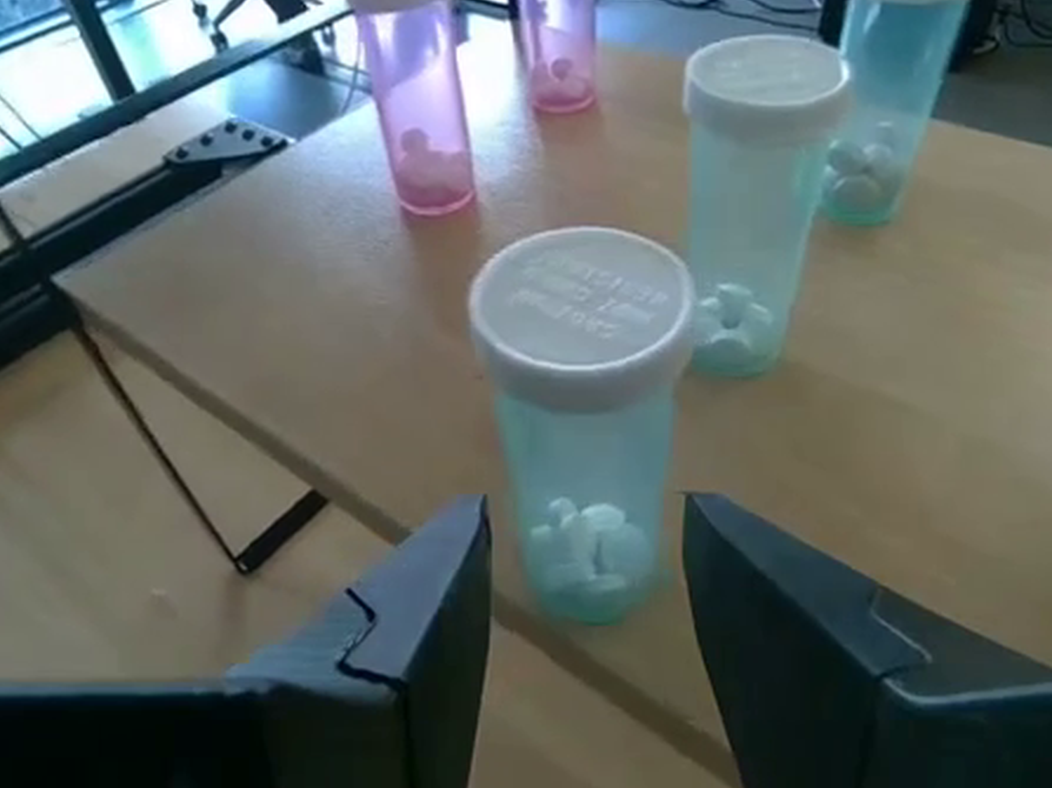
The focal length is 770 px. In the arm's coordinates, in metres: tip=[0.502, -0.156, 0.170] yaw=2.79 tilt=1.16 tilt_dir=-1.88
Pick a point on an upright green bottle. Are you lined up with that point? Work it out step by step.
Upright green bottle: pixel (582, 415)
Going straight down, the gripper lands at: (603, 520)
Error right in the image ≈ -0.002 m
Error up in the image ≈ -0.001 m
Image right, in the arm's axes = (cos(yaw), sin(yaw)) = (cos(2.79), sin(2.79)) = (-0.939, 0.344)
Image up, in the arm's axes = (-sin(yaw), cos(yaw)) = (-0.344, -0.939)
Move = error right × image right + error up × image up = -0.002 × (-0.939, 0.344) + (-0.001) × (-0.344, -0.939) = (0.002, 0.000) m
New position = tip + move = (0.502, -0.156) + (0.002, 0.000) = (0.504, -0.156) m
Length of the move = √(0.002² + 0.000²) = 0.002 m
Lined up (within 0.02 m)? 0.002 < 0.02, so yes
